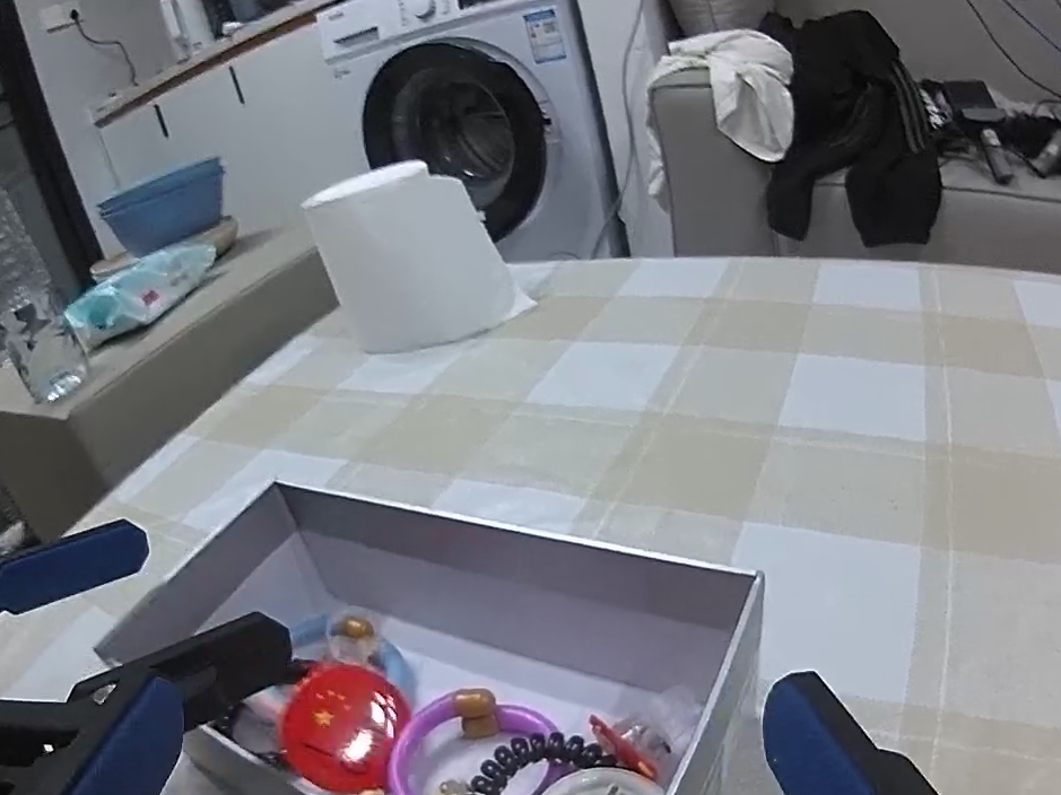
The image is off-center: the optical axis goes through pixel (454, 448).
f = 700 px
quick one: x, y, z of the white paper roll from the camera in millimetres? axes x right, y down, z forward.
(-43, -141, 463)
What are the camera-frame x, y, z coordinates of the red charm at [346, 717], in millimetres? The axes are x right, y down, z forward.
(-41, 76, 206)
